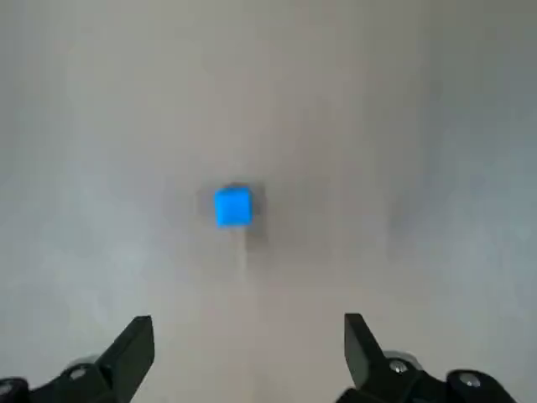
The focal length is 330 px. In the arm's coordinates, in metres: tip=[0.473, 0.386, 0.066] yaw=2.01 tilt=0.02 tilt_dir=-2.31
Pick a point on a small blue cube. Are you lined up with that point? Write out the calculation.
Small blue cube: at (232, 201)
Where the gripper would land: (257, 276)
Gap right in the picture ≈ -0.015 m
Gap up in the picture ≈ 0.051 m
Picture right, in the arm's axes = (cos(yaw), sin(yaw)) = (cos(2.01), sin(2.01)) = (-0.425, 0.905)
Picture up, in the arm's axes = (-sin(yaw), cos(yaw)) = (-0.905, -0.425)
Move = gap right × picture right + gap up × picture up = -0.015 × (-0.425, 0.905) + 0.051 × (-0.905, -0.425) = (-0.040, -0.035) m
Goal = tip + move = (0.473, 0.386) + (-0.040, -0.035) = (0.433, 0.351) m
Distance to move = √((-0.040)² + (-0.035)²) = 0.053 m
Lined up (within 0.02 m)? 0.053 ≥ 0.02, so no
